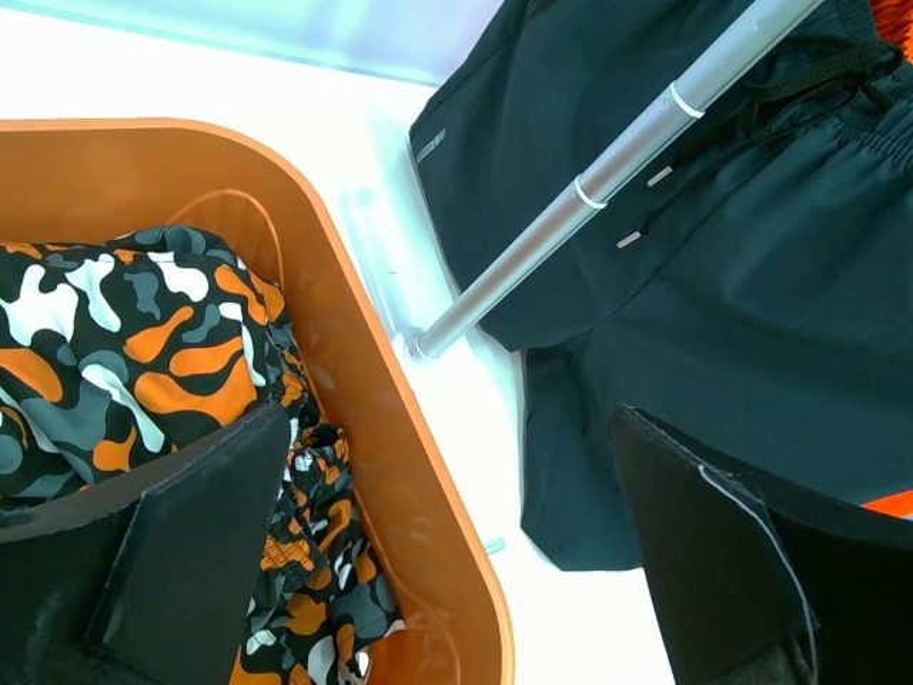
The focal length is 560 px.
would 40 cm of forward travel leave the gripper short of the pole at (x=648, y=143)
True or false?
false
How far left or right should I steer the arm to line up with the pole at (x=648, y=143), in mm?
It comes to 96 mm to the right.
